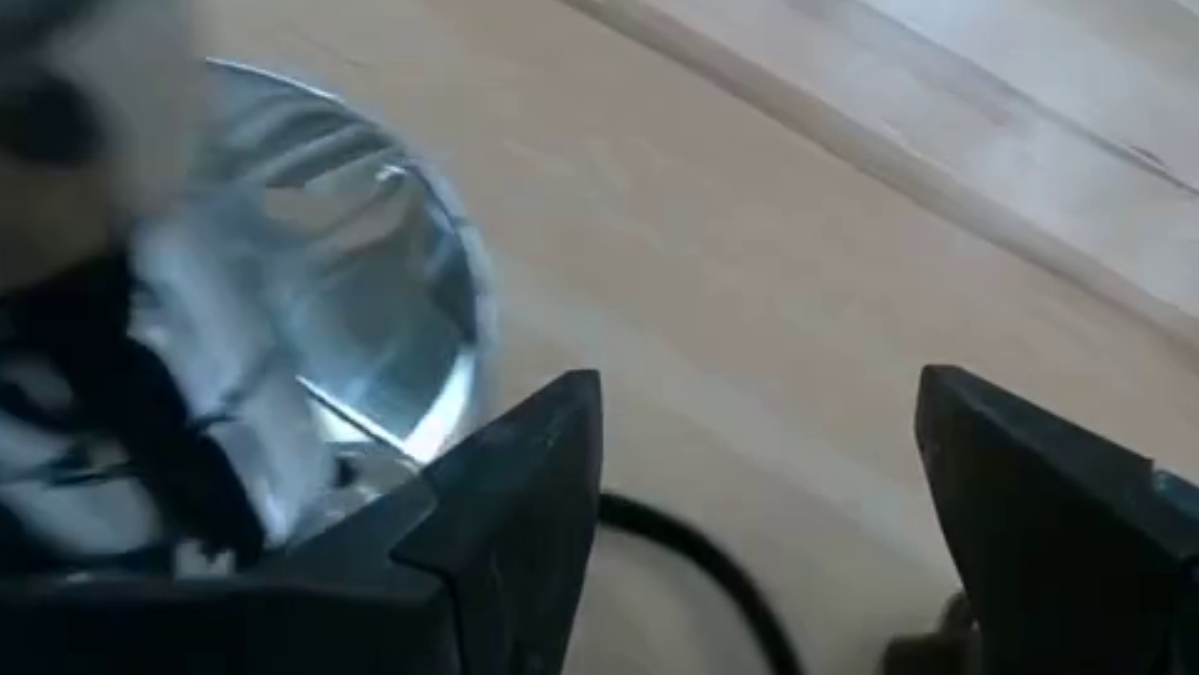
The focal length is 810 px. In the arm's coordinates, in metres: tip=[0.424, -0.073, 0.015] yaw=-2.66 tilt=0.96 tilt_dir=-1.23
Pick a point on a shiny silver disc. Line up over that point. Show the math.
Shiny silver disc: pixel (343, 316)
Going straight down, the gripper lands at: (733, 467)
Gap right in the image: about -0.065 m
Gap up in the image: about 0.019 m
Image right, in the arm's axes = (cos(yaw), sin(yaw)) = (cos(-2.66), sin(-2.66)) = (-0.886, -0.463)
Image up, in the arm's axes = (-sin(yaw), cos(yaw)) = (0.463, -0.886)
Move = gap right * image right + gap up * image up = -0.065 * (-0.886, -0.463) + 0.019 * (0.463, -0.886) = (0.066, 0.013) m
New position = tip + move = (0.424, -0.073) + (0.066, 0.013) = (0.490, -0.060) m
Length of the move = sqrt(0.066^2 + 0.013^2) = 0.067 m
Lined up already (within 0.02 m)? 0.067 >= 0.02, so no
